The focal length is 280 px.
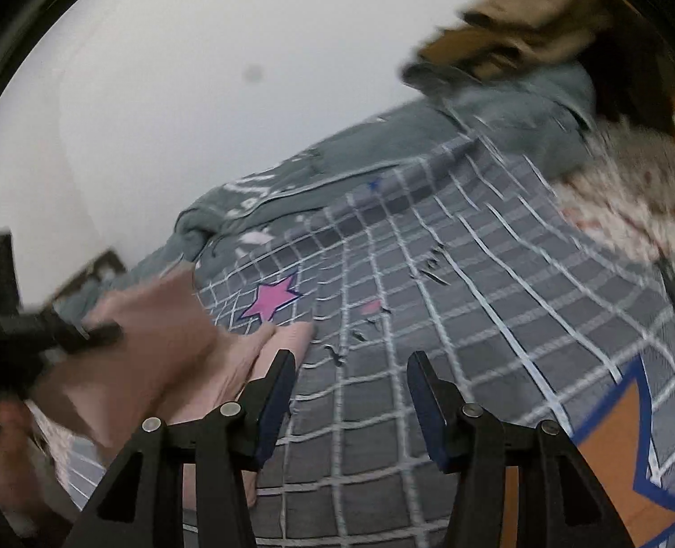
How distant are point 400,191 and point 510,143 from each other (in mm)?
196

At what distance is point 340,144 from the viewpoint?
544 mm

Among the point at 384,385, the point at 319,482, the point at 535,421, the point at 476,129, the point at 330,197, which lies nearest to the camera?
the point at 535,421

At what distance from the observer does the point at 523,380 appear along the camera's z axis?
125 mm

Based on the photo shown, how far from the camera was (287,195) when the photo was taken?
1.681 feet

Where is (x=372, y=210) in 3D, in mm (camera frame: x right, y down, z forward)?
(55, -102, 430)

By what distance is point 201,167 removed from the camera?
86.0cm

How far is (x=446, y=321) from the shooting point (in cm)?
21.0

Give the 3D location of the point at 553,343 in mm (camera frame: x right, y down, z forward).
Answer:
(137, 43, 132)

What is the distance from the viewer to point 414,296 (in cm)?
26.3

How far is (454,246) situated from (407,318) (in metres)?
0.124

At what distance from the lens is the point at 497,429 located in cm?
6.0

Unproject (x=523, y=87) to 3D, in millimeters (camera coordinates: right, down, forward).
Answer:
(300, -318, 300)

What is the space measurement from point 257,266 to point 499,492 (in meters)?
0.506

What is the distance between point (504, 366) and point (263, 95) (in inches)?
36.04

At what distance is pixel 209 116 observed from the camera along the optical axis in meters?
0.762

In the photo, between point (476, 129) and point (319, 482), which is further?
point (476, 129)

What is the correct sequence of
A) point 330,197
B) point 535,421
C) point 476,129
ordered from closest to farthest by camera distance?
point 535,421 → point 476,129 → point 330,197

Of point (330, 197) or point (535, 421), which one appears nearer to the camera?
point (535, 421)

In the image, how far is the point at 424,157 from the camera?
383 mm

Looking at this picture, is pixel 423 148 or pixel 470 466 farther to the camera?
pixel 423 148

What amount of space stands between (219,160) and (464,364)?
0.959 metres

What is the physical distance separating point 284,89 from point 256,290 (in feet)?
2.116
